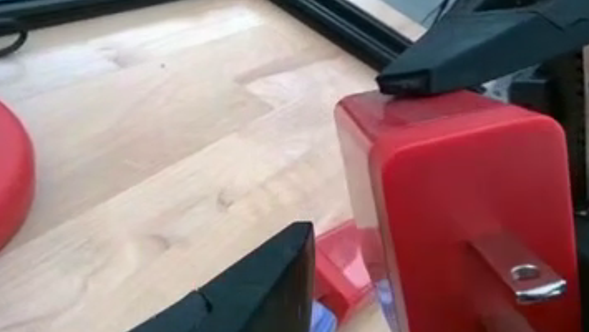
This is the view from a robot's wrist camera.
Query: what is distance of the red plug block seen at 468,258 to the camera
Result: roughly 7.8 cm
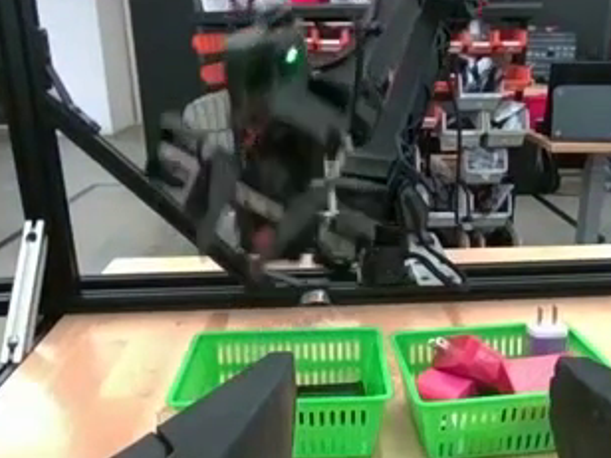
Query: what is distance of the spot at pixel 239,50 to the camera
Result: roughly 51.7 cm
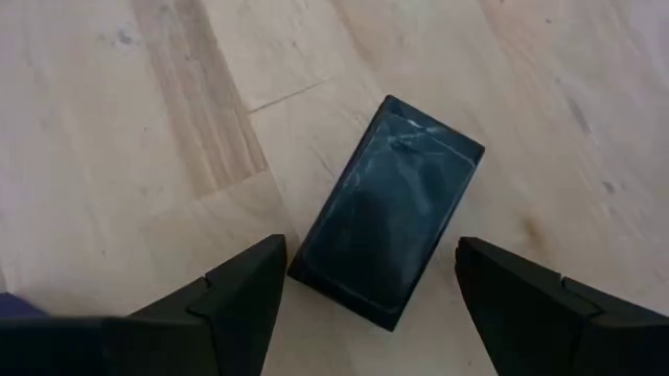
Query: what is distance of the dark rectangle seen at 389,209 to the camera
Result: roughly 9.5 cm
